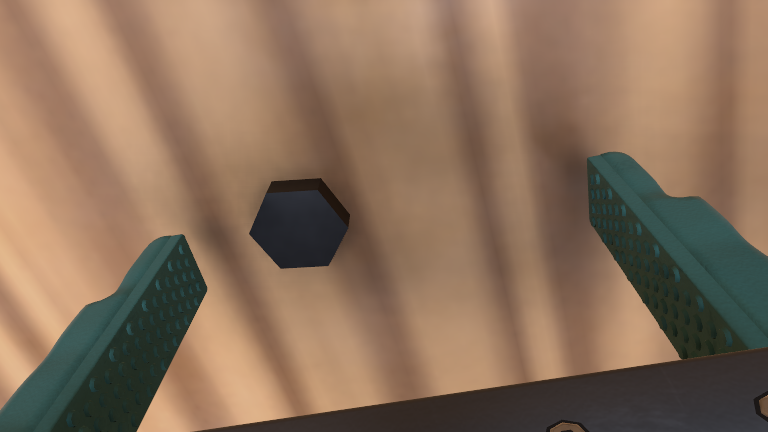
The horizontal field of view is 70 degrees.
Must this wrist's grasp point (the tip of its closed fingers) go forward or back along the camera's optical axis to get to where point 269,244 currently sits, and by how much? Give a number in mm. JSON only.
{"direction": "forward", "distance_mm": 24}

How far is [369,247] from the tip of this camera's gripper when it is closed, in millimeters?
36

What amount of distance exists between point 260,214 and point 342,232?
26 mm

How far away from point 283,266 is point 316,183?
31 mm

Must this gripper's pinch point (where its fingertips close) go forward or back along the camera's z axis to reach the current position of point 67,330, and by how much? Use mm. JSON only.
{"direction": "back", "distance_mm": 33}

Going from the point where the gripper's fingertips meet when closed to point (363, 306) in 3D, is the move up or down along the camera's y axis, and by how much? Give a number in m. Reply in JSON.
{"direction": "down", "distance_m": 0.030}

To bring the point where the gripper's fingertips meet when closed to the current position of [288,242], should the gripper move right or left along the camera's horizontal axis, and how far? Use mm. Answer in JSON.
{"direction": "left", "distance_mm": 31}

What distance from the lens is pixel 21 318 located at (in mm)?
204

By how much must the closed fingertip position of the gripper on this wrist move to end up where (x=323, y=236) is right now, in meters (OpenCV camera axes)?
(-0.019, 0.003, 0.022)

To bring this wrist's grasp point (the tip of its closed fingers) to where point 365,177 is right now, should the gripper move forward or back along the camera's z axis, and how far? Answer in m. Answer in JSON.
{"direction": "forward", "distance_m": 0.023}

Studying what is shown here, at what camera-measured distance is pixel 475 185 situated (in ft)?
0.579

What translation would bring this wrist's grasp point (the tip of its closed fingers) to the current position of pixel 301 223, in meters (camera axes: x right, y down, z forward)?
(-0.026, -0.001, 0.019)

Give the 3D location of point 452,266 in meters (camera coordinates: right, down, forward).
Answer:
(0.024, 0.018, 0.191)

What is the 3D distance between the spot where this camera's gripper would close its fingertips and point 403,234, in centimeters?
3.3

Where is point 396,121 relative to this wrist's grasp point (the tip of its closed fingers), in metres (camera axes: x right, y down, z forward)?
(0.004, -0.032, 0.014)

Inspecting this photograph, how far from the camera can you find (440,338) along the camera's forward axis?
8.11 inches

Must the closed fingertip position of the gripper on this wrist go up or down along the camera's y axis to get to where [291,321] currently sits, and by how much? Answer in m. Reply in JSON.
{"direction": "down", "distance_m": 0.036}

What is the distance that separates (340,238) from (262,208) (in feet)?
0.086

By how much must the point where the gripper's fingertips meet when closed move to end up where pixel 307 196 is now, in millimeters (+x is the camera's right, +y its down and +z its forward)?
(-24, -9, 16)

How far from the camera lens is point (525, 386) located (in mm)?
63
